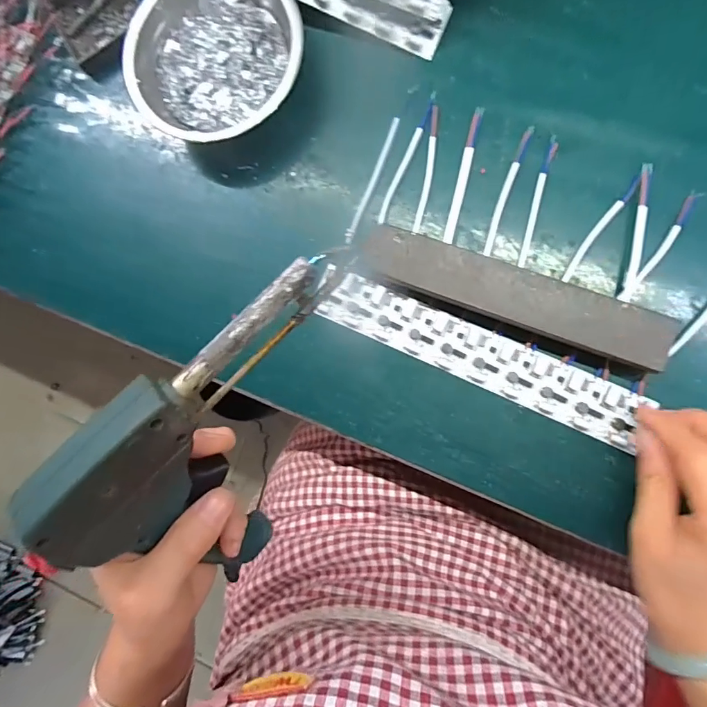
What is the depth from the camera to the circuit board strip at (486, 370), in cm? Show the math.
Opposite edges: (334, 290), (633, 424)
Physical size across the view ≈ 22.9 cm
Apparent size = √((633 − 334)² + (424 − 290)²) = 328 px
Focal length ≈ 460 px
Depth = focal length × physical size / apparent size = 460 × 22.9 / 328 = 32.1 cm
